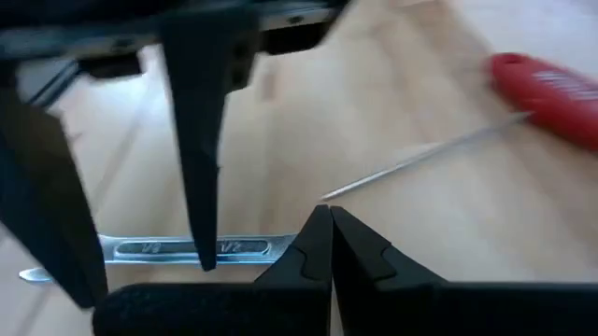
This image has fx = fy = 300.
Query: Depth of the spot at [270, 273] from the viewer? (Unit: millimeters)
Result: 61 mm
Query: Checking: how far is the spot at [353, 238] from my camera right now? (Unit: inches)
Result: 3.1 in
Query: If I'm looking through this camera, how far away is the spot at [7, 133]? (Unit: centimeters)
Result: 6.8 cm
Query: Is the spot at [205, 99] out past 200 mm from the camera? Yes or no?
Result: no
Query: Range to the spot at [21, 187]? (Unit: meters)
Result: 0.071 m
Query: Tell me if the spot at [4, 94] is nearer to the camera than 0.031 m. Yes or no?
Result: no
